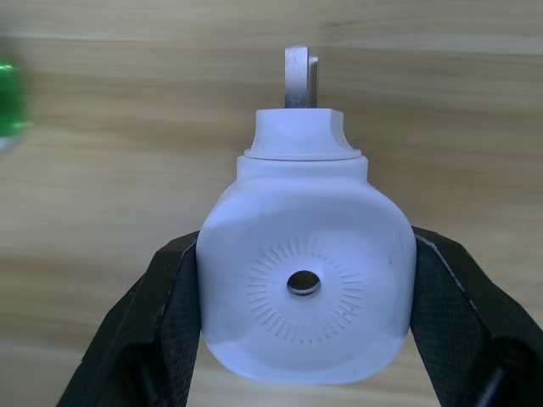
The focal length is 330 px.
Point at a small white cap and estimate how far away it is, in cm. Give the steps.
Position in the image: (297, 135)
Endpoints: (302, 108), (302, 159)
Apparent span = 159 - 108 = 51 px
Physical span ≈ 1.2 cm
Depth = focal length * physical span / apparent span = 330 * 1.2 / 51 = 7.8 cm
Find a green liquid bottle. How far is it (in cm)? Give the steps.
Position in the image: (13, 122)
Endpoints: (13, 65), (13, 144)
Apparent span = 144 - 65 = 79 px
Physical span ≈ 3.0 cm
Depth = focal length * physical span / apparent span = 330 * 3.0 / 79 = 12.5 cm
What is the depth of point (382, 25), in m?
0.110
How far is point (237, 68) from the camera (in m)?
0.116
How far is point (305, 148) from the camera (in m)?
0.081
